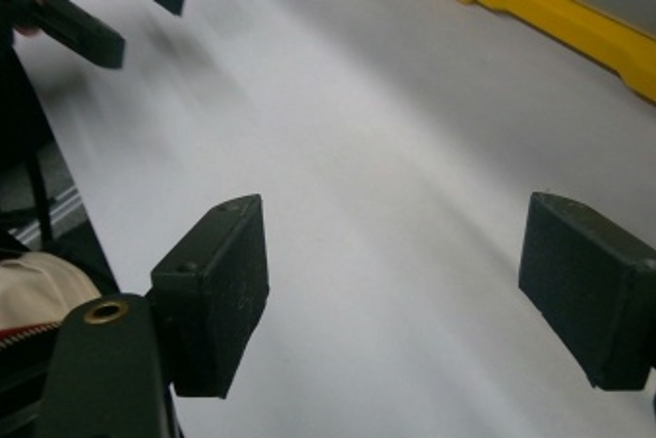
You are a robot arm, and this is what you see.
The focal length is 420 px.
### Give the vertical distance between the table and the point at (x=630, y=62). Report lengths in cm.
Measured up from the table, the point at (x=630, y=62) is at 2.2 centimetres.

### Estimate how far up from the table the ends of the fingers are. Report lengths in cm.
The fingertips are 8.6 centimetres off the table.

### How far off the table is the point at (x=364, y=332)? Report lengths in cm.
The point at (x=364, y=332) is 0.0 centimetres above the table.

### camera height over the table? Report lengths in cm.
The lens's height over the table is 18.9 centimetres.

